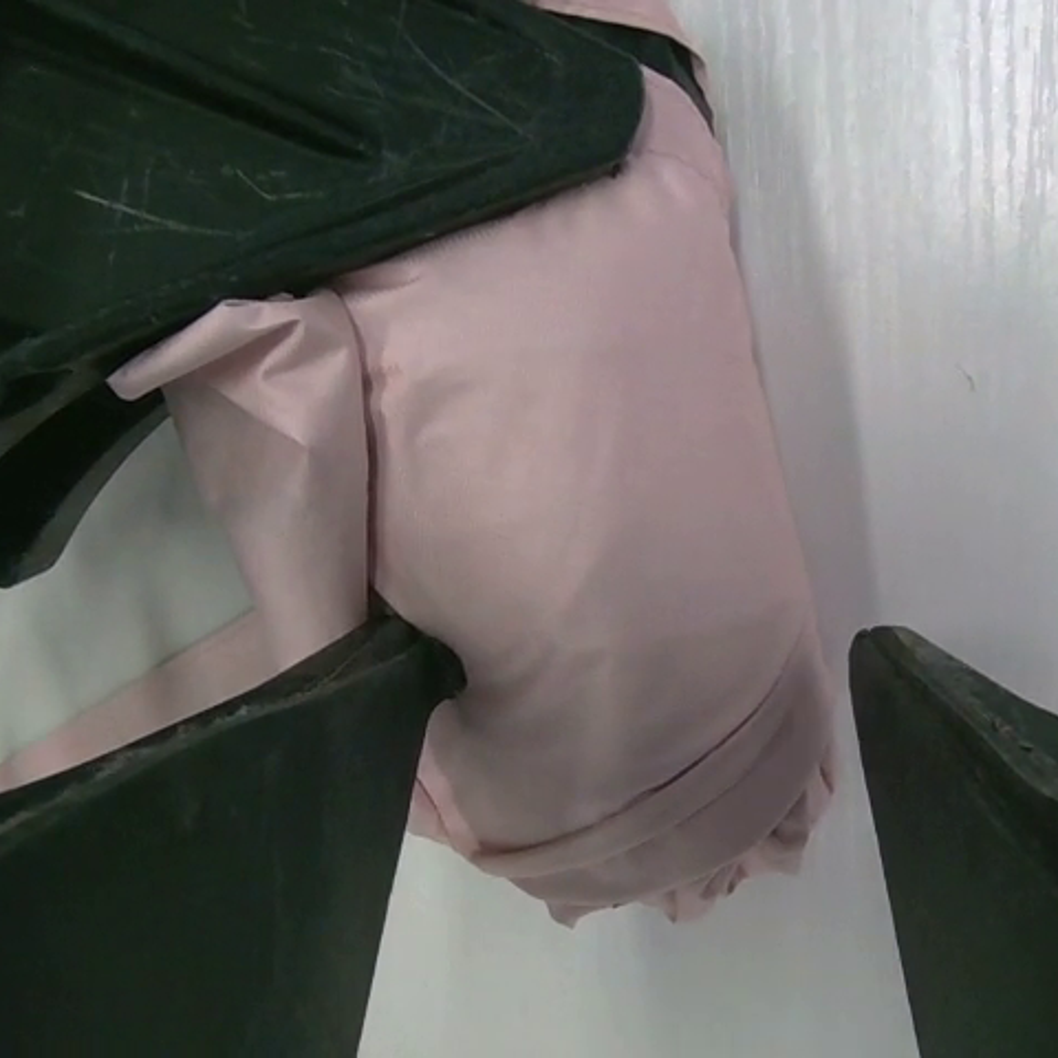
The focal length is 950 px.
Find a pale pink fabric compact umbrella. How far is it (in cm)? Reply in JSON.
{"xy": [479, 430], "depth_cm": 12.1}
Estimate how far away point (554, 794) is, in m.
0.136
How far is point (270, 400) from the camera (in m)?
0.114
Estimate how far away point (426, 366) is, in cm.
11.8
